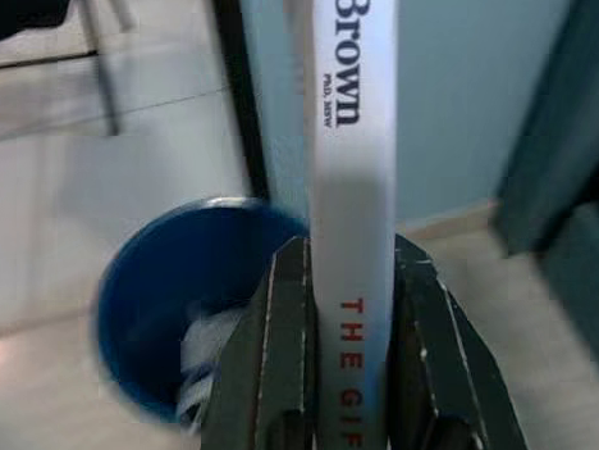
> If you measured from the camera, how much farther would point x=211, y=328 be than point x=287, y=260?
691 mm
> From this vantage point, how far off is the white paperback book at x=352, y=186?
67 mm
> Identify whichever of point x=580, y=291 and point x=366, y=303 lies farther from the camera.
point x=580, y=291
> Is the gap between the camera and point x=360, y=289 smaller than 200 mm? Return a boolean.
true
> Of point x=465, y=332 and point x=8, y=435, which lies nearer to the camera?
point x=465, y=332
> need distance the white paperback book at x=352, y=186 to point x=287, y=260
21 mm
